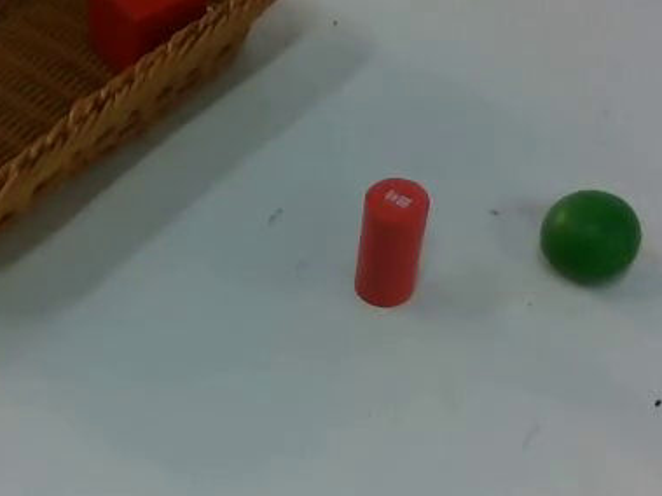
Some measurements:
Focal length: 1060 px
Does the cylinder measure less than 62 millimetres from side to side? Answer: Yes.
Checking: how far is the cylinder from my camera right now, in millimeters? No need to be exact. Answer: 475 millimetres.
